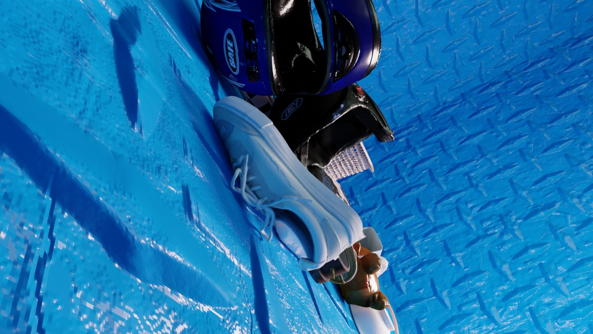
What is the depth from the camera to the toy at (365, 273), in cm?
92.8
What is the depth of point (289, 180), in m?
0.463
